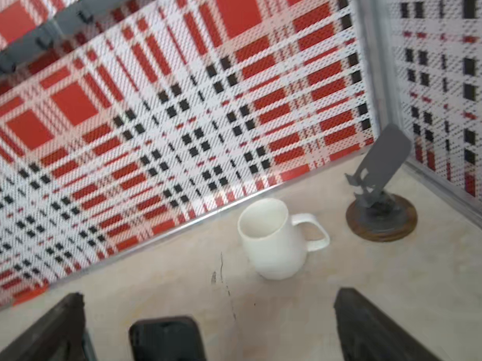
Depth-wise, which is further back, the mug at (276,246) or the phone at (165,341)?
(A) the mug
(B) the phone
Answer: A
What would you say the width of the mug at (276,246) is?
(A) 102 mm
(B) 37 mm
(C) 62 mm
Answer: A
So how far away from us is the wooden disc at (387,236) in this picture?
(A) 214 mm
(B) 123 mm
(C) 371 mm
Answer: C
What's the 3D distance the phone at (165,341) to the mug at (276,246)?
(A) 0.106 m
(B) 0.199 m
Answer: B
